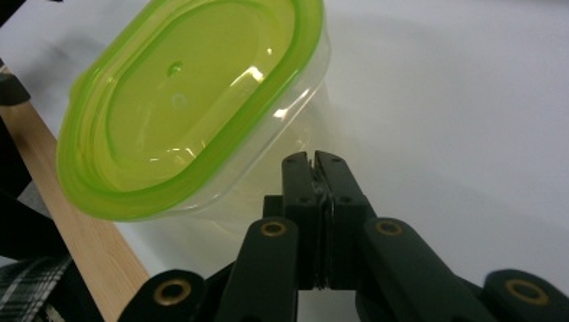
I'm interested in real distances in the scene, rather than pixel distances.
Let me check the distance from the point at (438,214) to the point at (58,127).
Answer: around 27 centimeters
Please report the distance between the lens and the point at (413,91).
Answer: around 14 centimeters
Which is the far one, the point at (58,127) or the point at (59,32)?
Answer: the point at (59,32)
